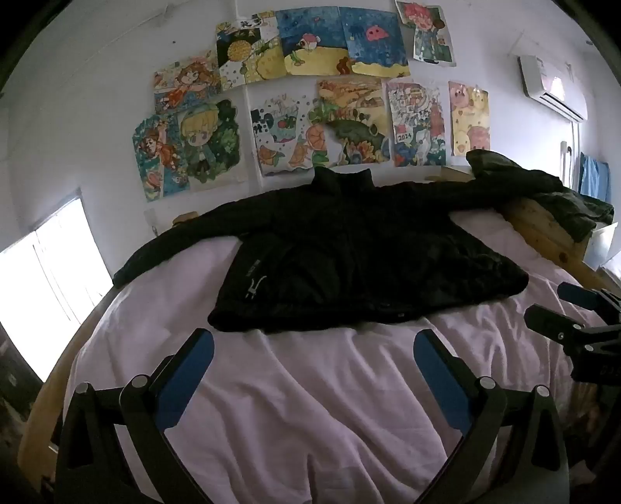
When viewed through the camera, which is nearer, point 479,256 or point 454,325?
point 454,325

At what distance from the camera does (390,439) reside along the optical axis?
0.147 meters

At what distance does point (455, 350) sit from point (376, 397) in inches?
3.90

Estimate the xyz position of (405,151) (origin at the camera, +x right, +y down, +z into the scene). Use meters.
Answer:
(0.379, -0.439, 0.833)

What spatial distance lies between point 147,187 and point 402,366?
3.799 feet

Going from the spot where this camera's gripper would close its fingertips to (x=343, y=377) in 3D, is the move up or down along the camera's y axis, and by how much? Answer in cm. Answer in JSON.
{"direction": "down", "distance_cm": 7.0}

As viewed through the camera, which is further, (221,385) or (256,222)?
(256,222)

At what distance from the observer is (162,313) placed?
0.282 meters

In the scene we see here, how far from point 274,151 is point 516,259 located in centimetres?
83.4

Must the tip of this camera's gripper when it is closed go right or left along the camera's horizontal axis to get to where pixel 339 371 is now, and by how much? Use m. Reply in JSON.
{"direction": "right", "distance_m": 0.026}

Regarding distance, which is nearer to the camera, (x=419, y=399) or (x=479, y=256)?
(x=419, y=399)

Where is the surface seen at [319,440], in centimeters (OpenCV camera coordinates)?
(0.7, 14.0, 14.8)

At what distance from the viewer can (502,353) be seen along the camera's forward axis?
17.7 cm

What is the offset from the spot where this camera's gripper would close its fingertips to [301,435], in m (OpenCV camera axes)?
(-0.007, 0.103, 0.021)

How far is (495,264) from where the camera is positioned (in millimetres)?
263

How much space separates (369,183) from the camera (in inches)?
29.16

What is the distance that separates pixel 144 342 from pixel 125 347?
2.7 cm

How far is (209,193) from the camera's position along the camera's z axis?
2.943ft

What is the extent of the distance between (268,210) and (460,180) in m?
0.680

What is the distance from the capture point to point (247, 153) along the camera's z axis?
83.0 centimetres

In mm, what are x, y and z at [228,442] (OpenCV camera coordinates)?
(-70, 153, 149)

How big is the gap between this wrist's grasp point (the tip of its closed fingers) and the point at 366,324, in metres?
0.145

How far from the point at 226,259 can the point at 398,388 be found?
1.207ft

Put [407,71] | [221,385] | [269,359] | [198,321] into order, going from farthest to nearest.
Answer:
1. [407,71]
2. [198,321]
3. [269,359]
4. [221,385]

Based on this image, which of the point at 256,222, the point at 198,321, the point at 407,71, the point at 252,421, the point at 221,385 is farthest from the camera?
the point at 407,71

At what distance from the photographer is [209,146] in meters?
0.808

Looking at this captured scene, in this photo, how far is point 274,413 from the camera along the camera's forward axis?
0.542ft
